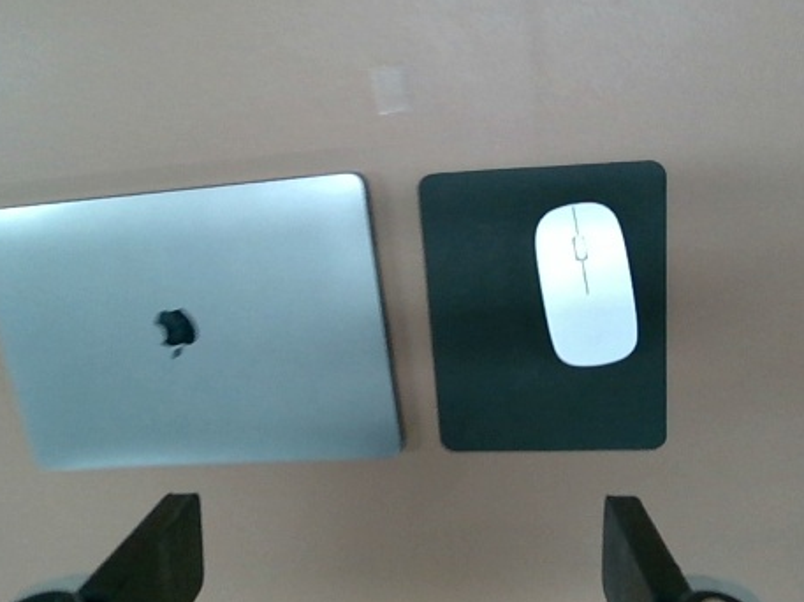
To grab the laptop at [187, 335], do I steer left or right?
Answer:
left
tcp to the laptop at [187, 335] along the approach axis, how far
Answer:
33.4 centimetres
